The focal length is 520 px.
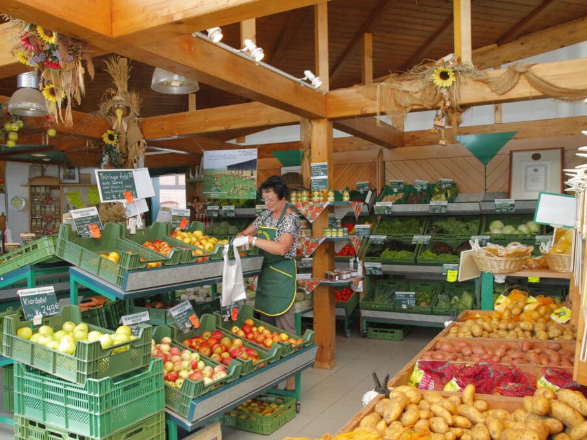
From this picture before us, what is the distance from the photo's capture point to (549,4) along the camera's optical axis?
6742 millimetres

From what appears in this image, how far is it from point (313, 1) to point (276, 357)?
8.51ft

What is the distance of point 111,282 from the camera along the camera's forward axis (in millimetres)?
3454

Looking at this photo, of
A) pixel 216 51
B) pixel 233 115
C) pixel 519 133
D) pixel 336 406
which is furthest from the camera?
pixel 519 133

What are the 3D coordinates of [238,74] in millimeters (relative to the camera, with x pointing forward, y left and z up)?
(4095, 437, 1158)

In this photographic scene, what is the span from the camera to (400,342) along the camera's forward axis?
688 centimetres

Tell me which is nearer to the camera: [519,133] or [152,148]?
[519,133]

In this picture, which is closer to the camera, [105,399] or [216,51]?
[105,399]

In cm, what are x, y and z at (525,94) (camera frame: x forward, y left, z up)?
(475, -214, 116)

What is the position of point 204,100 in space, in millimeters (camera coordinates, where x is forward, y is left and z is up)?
(10341, 1791, 2395)

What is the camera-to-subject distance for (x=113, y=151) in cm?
628

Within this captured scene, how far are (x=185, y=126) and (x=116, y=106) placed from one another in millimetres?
909

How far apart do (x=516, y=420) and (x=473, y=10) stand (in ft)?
19.6

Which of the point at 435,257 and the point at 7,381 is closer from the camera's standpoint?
the point at 7,381

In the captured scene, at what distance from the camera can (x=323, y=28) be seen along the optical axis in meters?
5.62

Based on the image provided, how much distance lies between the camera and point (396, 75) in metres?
5.35

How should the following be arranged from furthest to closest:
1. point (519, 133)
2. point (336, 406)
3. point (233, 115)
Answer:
point (519, 133)
point (233, 115)
point (336, 406)

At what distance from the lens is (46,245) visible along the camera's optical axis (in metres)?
3.67

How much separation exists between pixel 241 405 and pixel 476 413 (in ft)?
8.09

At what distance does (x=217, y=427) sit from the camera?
3.58m

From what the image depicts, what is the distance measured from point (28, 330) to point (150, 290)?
0.79 metres

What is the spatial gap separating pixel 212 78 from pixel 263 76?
29.7 inches

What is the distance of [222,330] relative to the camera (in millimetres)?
4235
